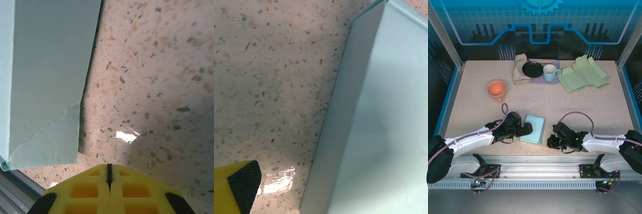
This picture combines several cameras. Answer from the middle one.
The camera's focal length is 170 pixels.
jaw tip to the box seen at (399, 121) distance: 1.9 in
